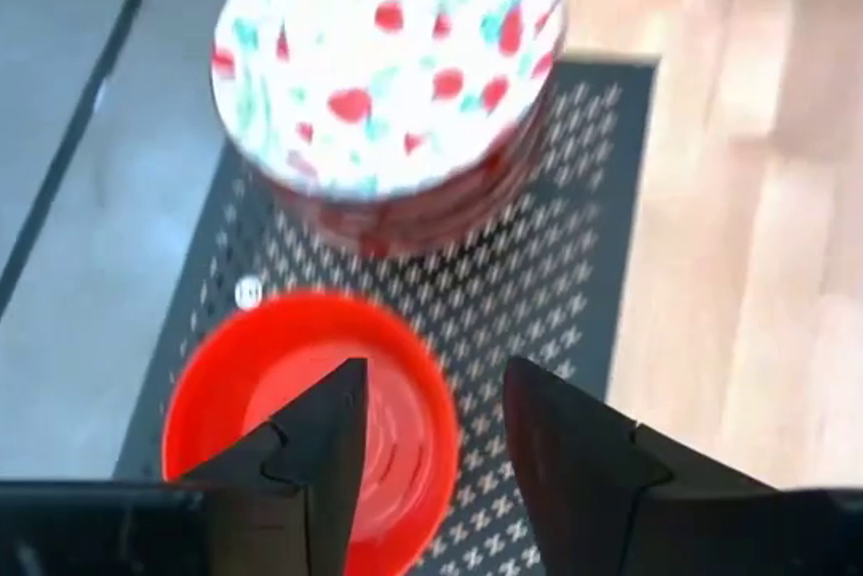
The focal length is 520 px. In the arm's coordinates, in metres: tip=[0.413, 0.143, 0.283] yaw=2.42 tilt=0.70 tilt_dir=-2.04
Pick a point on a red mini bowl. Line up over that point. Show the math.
Red mini bowl: at (278, 346)
Spot straight below the gripper: (476, 430)
Error right in the picture ≈ -0.085 m
Error up in the picture ≈ 0.036 m
Picture right, in the arm's axes = (cos(yaw), sin(yaw)) = (cos(2.42), sin(2.42)) = (-0.751, 0.661)
Picture up, in the arm's axes = (-sin(yaw), cos(yaw)) = (-0.661, -0.751)
Move = error right × picture right + error up × picture up = -0.085 × (-0.751, 0.661) + 0.036 × (-0.661, -0.751) = (0.040, -0.083) m
New position = tip + move = (0.413, 0.143) + (0.040, -0.083) = (0.453, 0.060) m
Distance to move = √(0.040² + (-0.083)²) = 0.092 m
Already lined up (within 0.02 m)? 0.092 ≥ 0.02, so no
